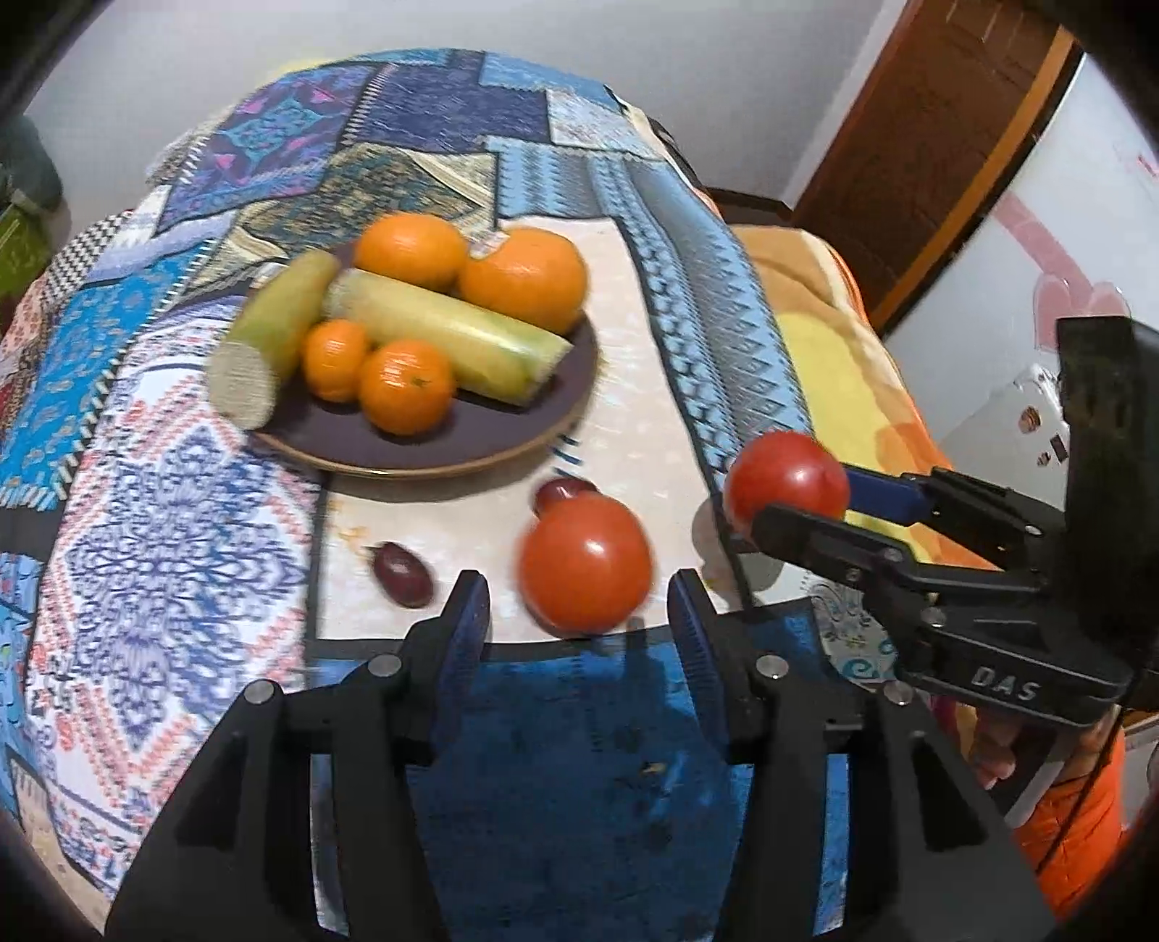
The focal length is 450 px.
The Euclidean distance from the red tomato @ (585, 557) to the dark brown plate @ (480, 433) measures 76 millimetres.
The real width of the red tomato @ (585, 557) is roughly 44 millimetres.
Comparing how far the red tomato @ (585, 557) and the dark brown plate are from the camera, the nearer is the red tomato.
